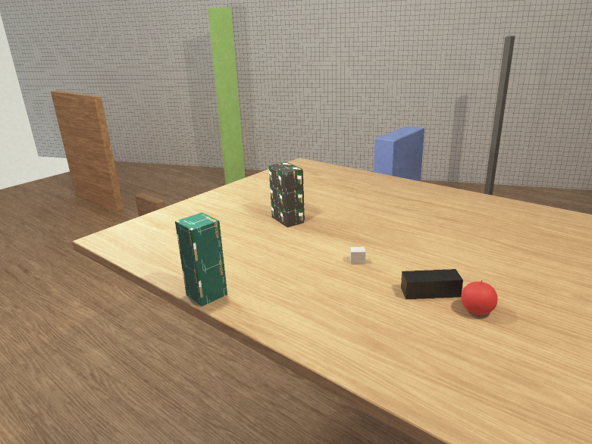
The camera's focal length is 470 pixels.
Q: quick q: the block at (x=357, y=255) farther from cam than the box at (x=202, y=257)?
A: Yes.
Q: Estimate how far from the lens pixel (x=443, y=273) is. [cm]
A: Approximately 102.5cm.
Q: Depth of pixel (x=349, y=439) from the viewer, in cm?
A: Approximately 174.7cm.
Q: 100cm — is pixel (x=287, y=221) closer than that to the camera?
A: No.
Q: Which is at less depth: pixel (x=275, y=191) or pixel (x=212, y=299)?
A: Pixel (x=212, y=299).
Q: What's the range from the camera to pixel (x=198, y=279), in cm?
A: Approximately 99.2cm.
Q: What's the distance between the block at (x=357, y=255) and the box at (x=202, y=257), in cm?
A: Approximately 39.2cm.
